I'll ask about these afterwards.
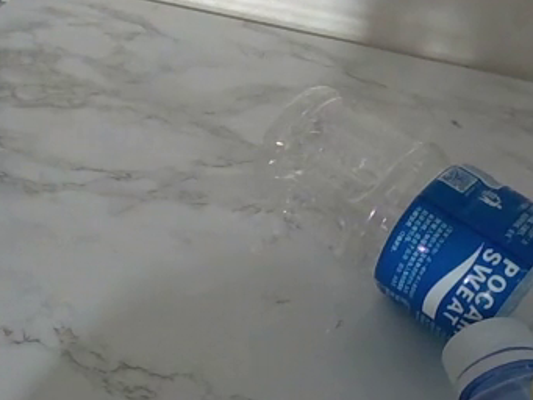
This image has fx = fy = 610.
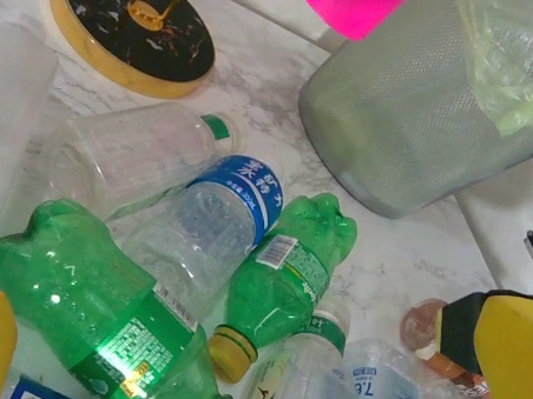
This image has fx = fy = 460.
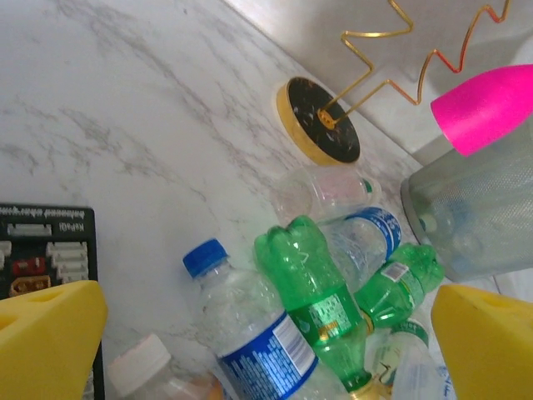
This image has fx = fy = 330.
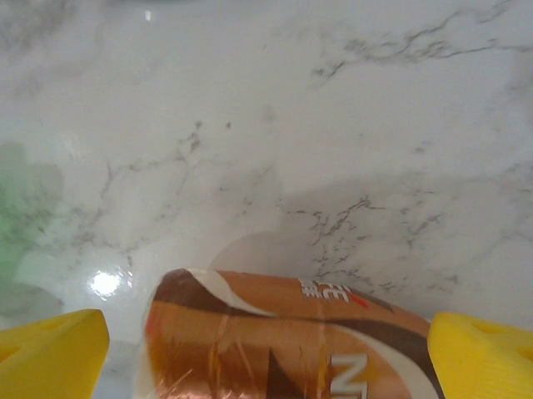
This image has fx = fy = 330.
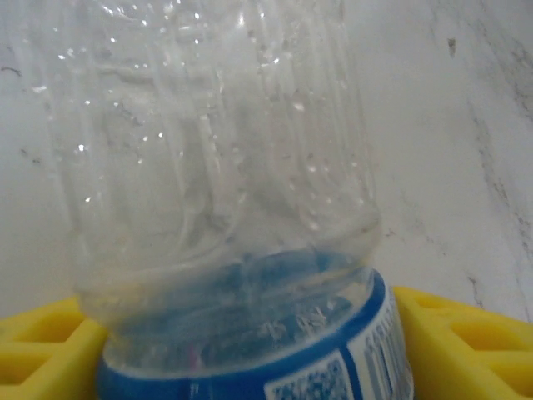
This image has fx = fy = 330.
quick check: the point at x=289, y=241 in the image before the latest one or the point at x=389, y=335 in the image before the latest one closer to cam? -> The point at x=389, y=335 in the image before the latest one.
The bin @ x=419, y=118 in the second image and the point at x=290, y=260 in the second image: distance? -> The distance is about 21.7 centimetres.
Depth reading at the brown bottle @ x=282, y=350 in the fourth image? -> Estimated at 9.7 centimetres.
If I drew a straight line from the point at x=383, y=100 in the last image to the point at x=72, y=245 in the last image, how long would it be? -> Roughly 12.7 centimetres.
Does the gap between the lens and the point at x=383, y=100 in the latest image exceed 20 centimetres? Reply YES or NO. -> NO
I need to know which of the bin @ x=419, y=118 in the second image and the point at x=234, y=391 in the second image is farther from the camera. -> The bin @ x=419, y=118 in the second image is more distant.
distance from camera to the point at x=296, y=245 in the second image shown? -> About 32.2 centimetres.
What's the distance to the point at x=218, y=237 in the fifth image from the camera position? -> Approximately 10.3 centimetres.
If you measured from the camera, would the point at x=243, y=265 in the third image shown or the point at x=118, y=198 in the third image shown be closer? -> Going with the point at x=118, y=198 in the third image shown.
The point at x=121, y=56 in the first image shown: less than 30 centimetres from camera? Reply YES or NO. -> NO
